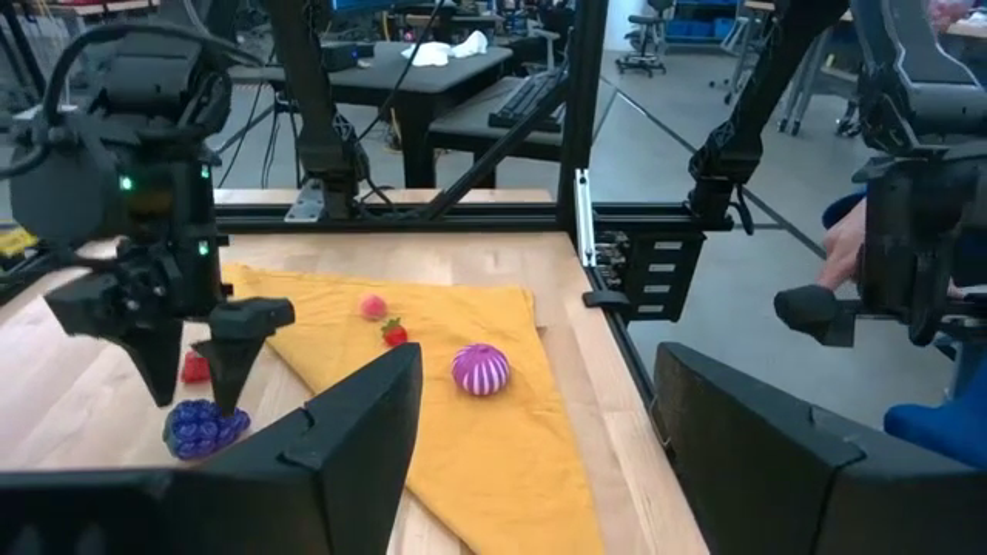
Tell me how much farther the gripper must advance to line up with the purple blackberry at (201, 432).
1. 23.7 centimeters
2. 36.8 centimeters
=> 1. 23.7 centimeters
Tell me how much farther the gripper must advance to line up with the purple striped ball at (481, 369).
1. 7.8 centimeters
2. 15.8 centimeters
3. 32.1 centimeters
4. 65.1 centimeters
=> 3. 32.1 centimeters
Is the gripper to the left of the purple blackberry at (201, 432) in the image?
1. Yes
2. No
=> 2. No
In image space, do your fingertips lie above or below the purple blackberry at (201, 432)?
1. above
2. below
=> 1. above
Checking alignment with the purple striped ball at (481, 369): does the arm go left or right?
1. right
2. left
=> 2. left
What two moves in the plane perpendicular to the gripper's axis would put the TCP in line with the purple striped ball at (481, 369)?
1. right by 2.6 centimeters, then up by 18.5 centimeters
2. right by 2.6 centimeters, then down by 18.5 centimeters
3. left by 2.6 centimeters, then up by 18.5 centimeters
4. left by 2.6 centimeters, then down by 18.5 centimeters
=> 4. left by 2.6 centimeters, then down by 18.5 centimeters
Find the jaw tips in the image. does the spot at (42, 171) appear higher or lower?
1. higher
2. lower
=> 1. higher
